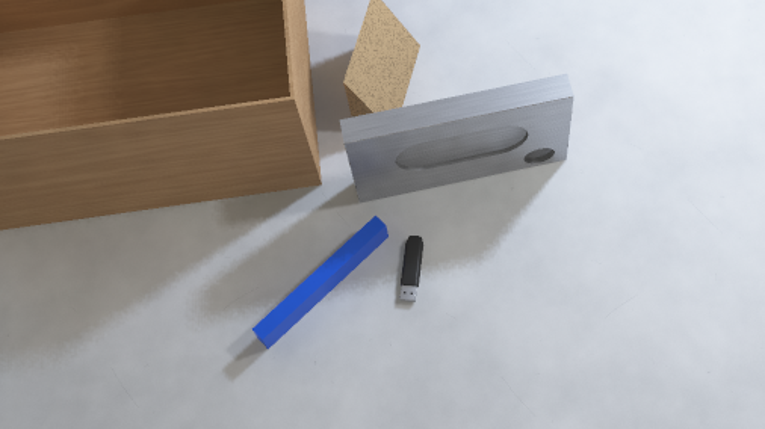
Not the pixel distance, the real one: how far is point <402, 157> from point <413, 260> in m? About 0.08 metres
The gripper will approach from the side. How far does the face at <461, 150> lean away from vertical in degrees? About 1°
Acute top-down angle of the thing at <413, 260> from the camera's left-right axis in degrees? About 83°
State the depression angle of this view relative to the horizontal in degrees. About 66°
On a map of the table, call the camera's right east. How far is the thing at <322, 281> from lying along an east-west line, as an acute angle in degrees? About 44°
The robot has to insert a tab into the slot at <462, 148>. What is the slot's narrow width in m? About 0.05 metres
